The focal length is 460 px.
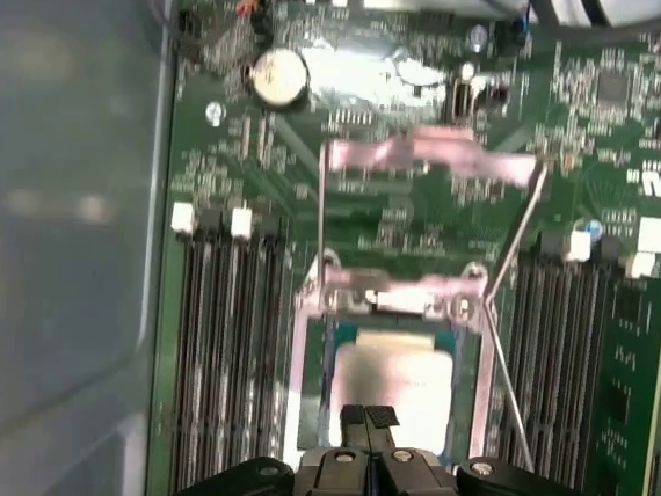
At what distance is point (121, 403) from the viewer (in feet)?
0.53

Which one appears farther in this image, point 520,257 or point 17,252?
point 520,257

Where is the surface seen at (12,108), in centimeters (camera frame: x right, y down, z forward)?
(-6.7, -2.9, 9.7)

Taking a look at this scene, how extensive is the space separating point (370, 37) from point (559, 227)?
10.1 cm

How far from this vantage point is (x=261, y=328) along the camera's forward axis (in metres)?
0.17

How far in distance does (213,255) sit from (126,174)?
42 millimetres

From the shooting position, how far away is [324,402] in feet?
0.57

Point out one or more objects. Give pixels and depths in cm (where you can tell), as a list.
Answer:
- socket (312, 370): 17.4 cm
- thin wire lever (514, 249)
- cpu (397, 377): 16.7 cm
- green board (618, 116): 16.9 cm

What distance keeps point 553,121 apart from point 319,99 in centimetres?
8.8

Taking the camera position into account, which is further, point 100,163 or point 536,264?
point 536,264

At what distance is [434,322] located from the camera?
16.9 cm

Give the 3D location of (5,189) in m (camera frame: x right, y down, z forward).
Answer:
(-0.069, -0.012, 0.097)

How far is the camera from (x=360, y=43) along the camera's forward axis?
0.17m

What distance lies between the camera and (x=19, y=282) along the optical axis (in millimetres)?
105

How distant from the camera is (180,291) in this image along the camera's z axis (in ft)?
0.58

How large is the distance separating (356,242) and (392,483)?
0.09m

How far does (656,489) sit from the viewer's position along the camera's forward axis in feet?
0.57

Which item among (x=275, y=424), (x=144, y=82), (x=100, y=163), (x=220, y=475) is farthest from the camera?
(x=275, y=424)
